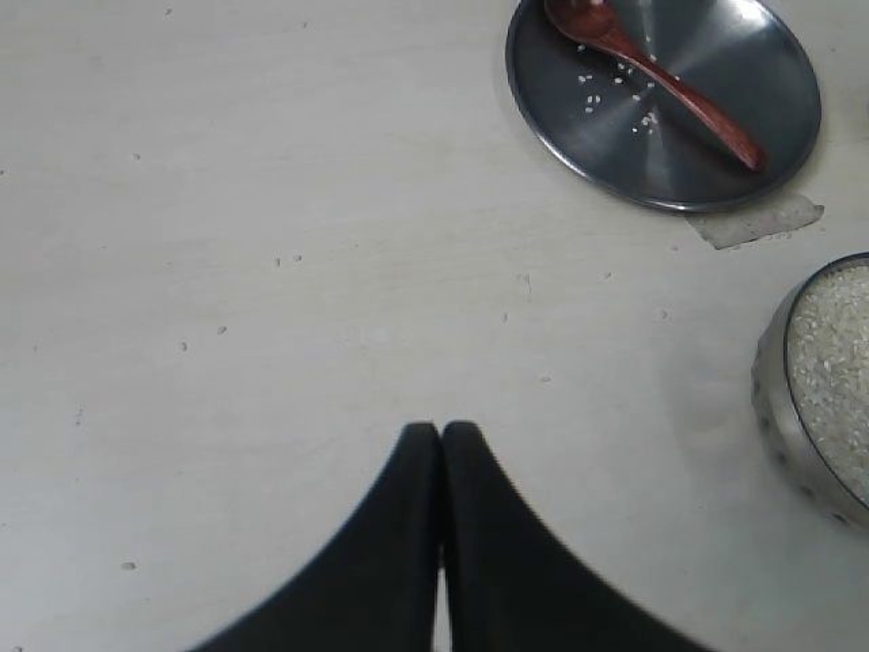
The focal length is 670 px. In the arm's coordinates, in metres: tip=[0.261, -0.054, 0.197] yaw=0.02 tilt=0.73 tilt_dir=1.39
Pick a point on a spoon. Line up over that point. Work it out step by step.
Spoon: at (716, 120)
Spot straight below the gripper: (353, 517)
Gap right in the picture ≈ 0.212 m
Gap up in the picture ≈ 0.236 m
Picture right, in the arm's axes = (cos(yaw), sin(yaw)) = (cos(0.02), sin(0.02)) = (1.000, 0.020)
Picture up, in the arm's axes = (-sin(yaw), cos(yaw)) = (-0.020, 1.000)
Move = gap right × picture right + gap up × picture up = 0.212 × (1.000, 0.020) + 0.236 × (-0.020, 1.000) = (0.207, 0.240) m
New position = tip + move = (0.261, -0.054) + (0.207, 0.240) = (0.468, 0.186) m
Length of the move = √(0.207² + 0.240²) = 0.317 m
Lined up to begin with (within 0.02 m)? 0.317 ≥ 0.02, so no
